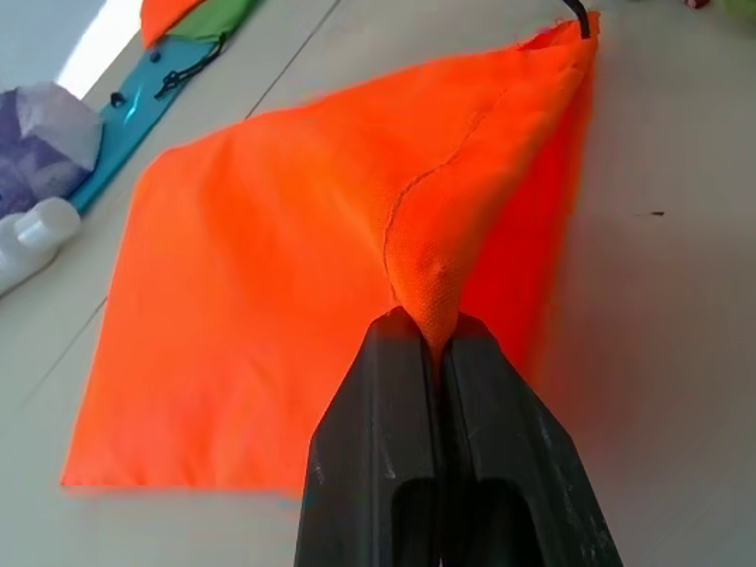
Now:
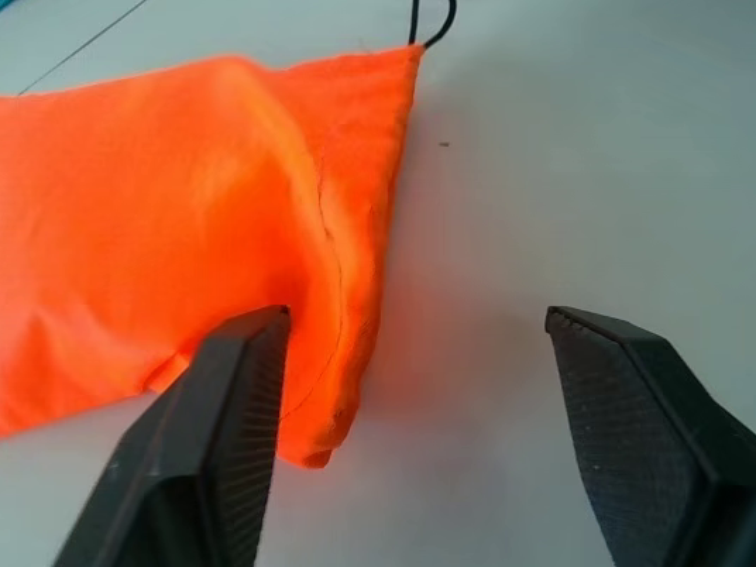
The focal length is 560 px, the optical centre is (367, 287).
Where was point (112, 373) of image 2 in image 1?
moved
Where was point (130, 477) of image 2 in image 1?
on the gripper
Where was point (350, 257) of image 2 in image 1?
moved
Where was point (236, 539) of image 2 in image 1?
on the gripper
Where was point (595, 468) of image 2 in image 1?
on the gripper
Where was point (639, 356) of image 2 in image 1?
on the gripper
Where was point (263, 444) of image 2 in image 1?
on the gripper
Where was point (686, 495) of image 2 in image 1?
on the gripper
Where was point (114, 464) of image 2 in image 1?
on the gripper
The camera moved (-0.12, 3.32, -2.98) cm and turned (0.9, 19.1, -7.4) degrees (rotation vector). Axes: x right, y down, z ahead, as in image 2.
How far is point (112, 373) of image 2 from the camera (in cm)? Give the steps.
Match in image 1: it moved, so can't triangulate
Depth by eye ≈ 12.3 cm
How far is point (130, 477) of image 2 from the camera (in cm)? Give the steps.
Match in image 1: it moves with the camera, so can't triangulate
Depth by eye ≈ 6.2 cm
